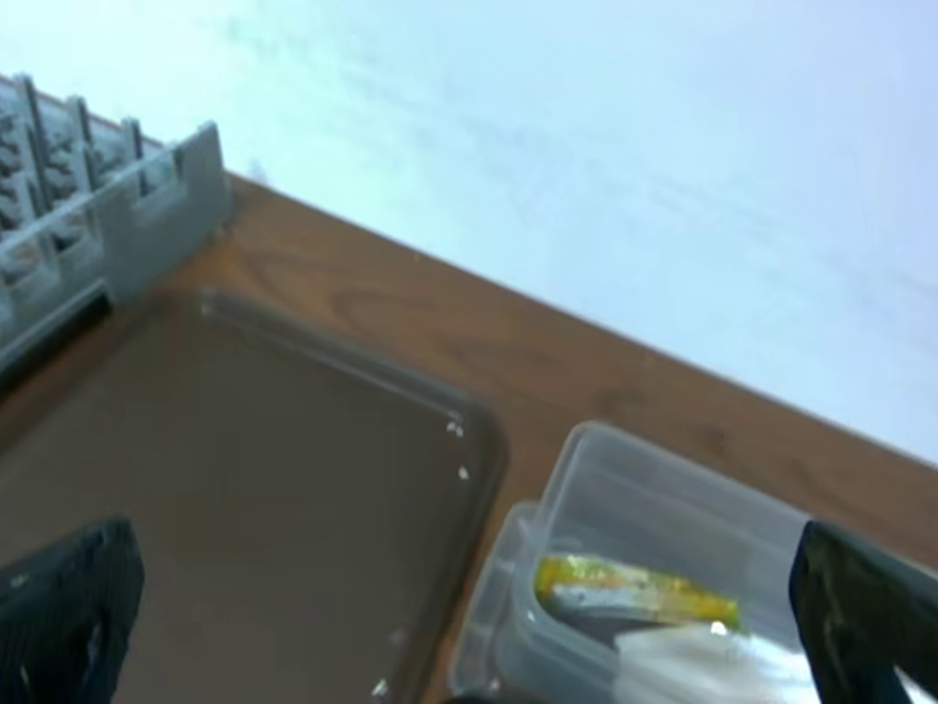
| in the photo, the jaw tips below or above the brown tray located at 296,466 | below |
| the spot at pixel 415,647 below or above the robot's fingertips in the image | below |
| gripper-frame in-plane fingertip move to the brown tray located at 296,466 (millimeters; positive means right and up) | -110, -194 |
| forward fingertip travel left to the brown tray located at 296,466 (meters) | 0.294 |
